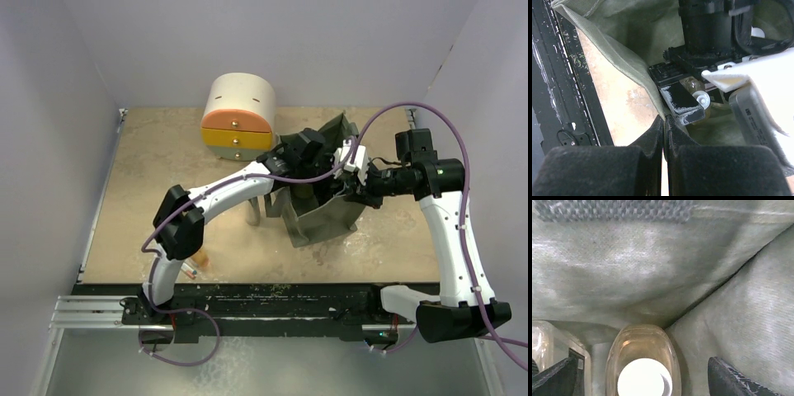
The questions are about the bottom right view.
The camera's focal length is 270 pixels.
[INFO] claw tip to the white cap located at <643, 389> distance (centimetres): 1.4
